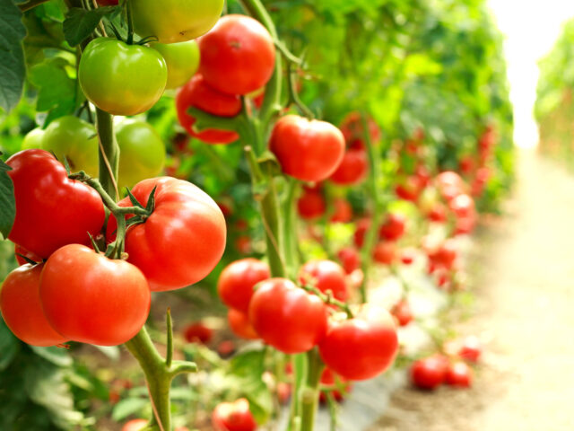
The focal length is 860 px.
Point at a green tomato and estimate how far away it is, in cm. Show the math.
Position in the image: (122, 76)
Edges: (80, 65), (164, 88)
Size in pixels = √((164 − 80)² + (88 − 65)²) = 87 px
Real size ≈ 6.3 cm
Depth = focal length × real size ÷ size in pixels = 860 × 6.3 ÷ 87 = 62.3 cm
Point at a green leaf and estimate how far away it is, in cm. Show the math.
Position in the image: (83, 22)
Edges: (64, 35), (118, 6)
Size in pixels = √((118 − 64)² + (35 − 6)²) = 61 px
Real size ≈ 4.4 cm
Depth = focal length × real size ÷ size in pixels = 860 × 4.4 ÷ 61 = 62.0 cm
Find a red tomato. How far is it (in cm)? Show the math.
Position in the image: (174, 233)
Edges: (167, 177), (180, 287)
Size in pixels = √((180 − 167)² + (287 − 177)²) = 111 px
Real size ≈ 8.3 cm
Depth = focal length × real size ÷ size in pixels = 860 × 8.3 ÷ 111 = 64.3 cm
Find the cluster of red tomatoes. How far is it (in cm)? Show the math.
Position in the image: (308, 316)
Edges: (220, 278), (395, 352)
Size in pixels = √((395 − 220)² + (352 − 278)²) = 190 px
Real size ≈ 21.2 cm
Depth = focal length × real size ÷ size in pixels = 860 × 21.2 ÷ 190 = 96.0 cm
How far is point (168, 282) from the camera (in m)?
0.647
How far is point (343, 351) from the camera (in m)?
0.940
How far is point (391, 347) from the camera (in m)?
0.972
